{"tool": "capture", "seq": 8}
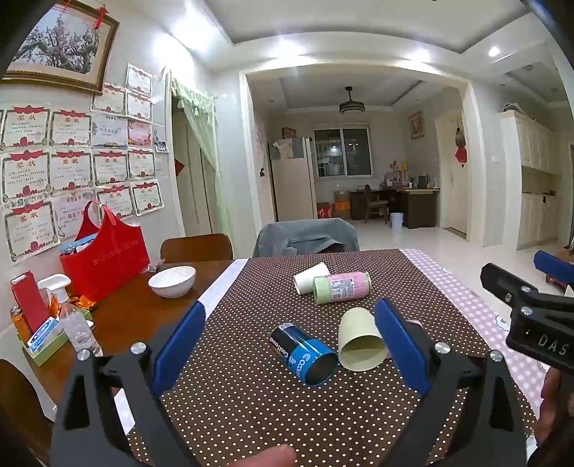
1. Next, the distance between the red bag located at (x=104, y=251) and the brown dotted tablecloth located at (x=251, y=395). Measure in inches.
30.3 inches
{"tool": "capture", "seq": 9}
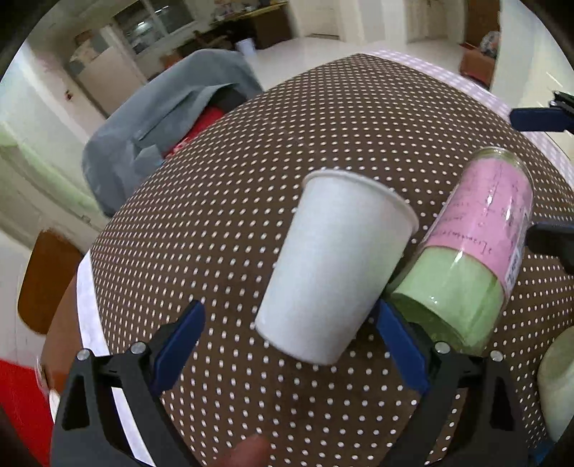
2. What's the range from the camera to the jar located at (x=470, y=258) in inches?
2.9 inches
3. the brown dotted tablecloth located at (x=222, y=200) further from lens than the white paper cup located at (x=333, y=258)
yes
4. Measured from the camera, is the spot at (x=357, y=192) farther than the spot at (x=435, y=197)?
no
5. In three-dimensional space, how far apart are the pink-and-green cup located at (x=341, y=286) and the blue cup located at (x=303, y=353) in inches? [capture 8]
9.1 inches
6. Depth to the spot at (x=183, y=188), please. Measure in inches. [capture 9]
9.0 inches
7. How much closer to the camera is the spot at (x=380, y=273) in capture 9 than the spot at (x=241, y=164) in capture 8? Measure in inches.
89.7 inches
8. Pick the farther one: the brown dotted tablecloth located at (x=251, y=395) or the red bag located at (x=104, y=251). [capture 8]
the red bag
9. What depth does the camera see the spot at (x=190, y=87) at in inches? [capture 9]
15.2 inches
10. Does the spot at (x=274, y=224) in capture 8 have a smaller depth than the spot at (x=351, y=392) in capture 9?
no
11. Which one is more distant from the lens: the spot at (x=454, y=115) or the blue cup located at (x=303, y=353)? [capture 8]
the spot at (x=454, y=115)
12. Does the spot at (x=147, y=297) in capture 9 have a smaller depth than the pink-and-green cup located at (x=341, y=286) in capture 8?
yes
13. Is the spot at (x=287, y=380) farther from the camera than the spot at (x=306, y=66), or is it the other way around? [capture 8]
the spot at (x=306, y=66)
